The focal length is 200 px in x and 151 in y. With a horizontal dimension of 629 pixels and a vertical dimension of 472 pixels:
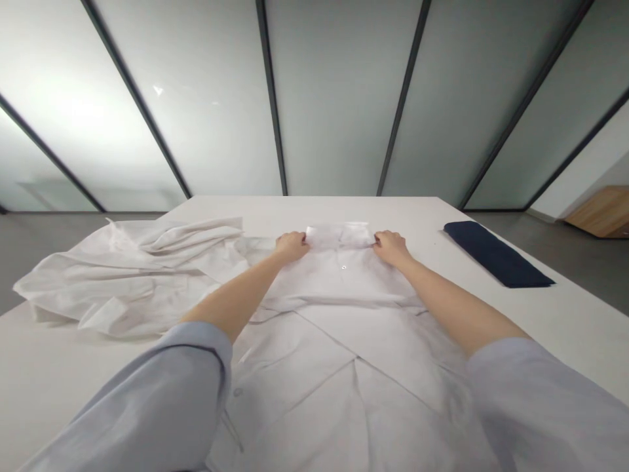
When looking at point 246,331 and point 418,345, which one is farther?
point 246,331

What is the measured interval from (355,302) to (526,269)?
18.86 inches

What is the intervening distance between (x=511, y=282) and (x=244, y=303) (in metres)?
0.60

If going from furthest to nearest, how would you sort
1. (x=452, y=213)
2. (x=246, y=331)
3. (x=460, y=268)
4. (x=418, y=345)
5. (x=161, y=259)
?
(x=452, y=213)
(x=460, y=268)
(x=161, y=259)
(x=246, y=331)
(x=418, y=345)

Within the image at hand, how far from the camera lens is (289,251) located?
17.48 inches

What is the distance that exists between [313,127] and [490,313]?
1942mm

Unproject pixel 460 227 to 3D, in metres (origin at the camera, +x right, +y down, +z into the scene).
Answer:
(0.498, -0.038, 0.667)

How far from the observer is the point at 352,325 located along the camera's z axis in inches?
14.16

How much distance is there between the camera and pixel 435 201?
879 mm

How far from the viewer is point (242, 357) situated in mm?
323

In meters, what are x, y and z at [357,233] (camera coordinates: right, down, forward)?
(0.107, -0.008, 0.501)

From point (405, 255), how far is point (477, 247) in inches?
12.51

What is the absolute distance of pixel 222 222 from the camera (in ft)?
1.81

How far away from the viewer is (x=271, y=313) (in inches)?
14.98

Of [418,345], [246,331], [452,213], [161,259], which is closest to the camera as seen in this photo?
[418,345]

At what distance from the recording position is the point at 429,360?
305mm

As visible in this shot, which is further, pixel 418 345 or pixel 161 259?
pixel 161 259

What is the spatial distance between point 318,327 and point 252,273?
0.566 feet

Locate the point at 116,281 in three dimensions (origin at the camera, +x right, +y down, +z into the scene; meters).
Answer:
(-0.385, 0.119, 0.419)

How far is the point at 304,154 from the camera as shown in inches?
73.60

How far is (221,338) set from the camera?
0.857 ft

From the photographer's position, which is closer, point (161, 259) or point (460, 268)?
point (161, 259)

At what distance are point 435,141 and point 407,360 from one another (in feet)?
7.18
